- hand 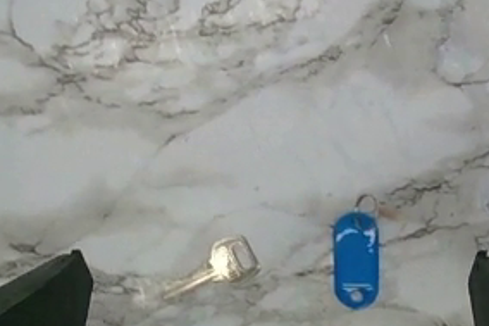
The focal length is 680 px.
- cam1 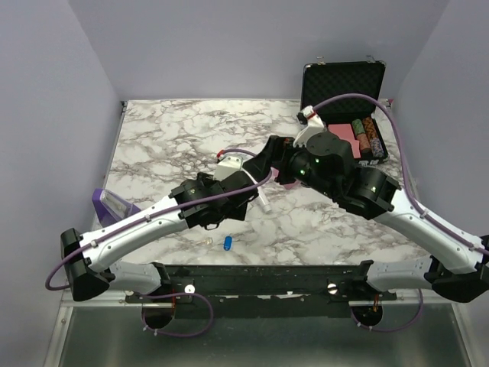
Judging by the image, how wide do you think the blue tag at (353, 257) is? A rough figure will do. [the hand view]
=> 1 in
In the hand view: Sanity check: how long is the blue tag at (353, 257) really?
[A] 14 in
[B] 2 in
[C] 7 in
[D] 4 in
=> [B] 2 in
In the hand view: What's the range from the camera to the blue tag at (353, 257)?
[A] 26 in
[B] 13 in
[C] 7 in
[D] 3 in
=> [B] 13 in
